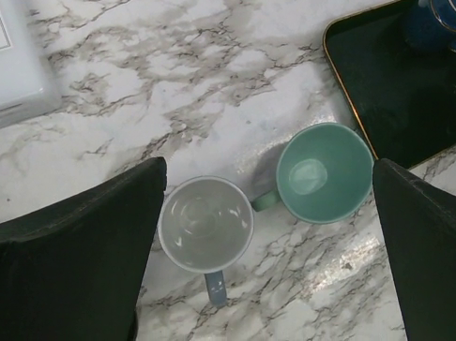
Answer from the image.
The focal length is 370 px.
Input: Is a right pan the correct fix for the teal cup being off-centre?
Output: yes
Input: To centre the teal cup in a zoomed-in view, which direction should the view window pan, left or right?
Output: right
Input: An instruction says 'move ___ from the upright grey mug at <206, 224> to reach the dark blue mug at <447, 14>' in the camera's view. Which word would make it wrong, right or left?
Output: left
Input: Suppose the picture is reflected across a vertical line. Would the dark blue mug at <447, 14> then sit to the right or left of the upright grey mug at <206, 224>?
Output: left
